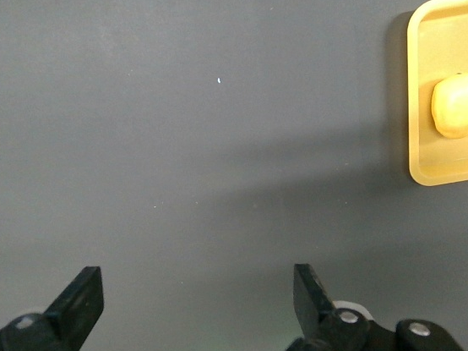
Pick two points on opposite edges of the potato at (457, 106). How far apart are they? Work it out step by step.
Real size ~ 8.7 cm
Edge pixels: (457, 74), (457, 137)
Size in pixels = 137 - 74 = 63 px
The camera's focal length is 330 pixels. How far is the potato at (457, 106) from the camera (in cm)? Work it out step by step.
Depth = focal length * real size / size in pixels = 330 * 8.7 / 63 = 45.6 cm
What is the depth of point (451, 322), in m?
0.59
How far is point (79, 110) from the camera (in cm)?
47.6
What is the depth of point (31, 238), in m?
0.53
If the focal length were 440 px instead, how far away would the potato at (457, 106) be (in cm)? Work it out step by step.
Depth = focal length * real size / size in pixels = 440 * 8.7 / 63 = 60.8 cm
